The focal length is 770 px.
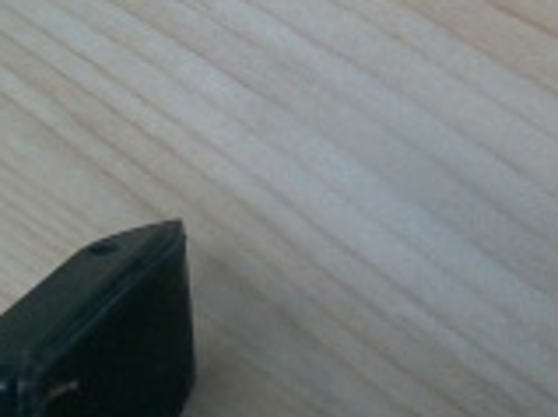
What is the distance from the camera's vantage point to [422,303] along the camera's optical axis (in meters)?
0.11

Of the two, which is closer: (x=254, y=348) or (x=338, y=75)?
(x=254, y=348)

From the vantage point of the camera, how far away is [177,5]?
0.14m

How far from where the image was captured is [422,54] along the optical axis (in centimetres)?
12.8

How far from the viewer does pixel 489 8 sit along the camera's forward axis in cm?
13.0

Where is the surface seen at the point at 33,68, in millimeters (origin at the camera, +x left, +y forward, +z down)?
(40, 138, -23)

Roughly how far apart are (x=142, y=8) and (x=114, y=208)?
40mm

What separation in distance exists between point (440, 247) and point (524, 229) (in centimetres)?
1.3

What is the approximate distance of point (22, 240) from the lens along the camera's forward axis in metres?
0.12

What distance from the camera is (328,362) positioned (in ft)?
0.34

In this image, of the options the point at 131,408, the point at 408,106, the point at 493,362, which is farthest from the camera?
the point at 408,106

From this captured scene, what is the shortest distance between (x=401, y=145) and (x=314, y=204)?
0.02 m

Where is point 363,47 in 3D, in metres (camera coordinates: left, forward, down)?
(-0.015, 0.130, -0.027)

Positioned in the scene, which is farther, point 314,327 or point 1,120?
point 1,120

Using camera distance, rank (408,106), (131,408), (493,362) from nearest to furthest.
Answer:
(131,408)
(493,362)
(408,106)

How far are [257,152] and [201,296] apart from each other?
0.082ft

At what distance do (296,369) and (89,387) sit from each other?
0.04m

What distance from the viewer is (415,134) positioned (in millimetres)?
120

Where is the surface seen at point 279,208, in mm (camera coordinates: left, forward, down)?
(0, 118, 0)

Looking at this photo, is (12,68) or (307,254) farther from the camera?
(12,68)

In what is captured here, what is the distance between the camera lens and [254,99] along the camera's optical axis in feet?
0.42

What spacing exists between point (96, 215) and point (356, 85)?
0.04 metres

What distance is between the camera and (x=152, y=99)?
131 mm
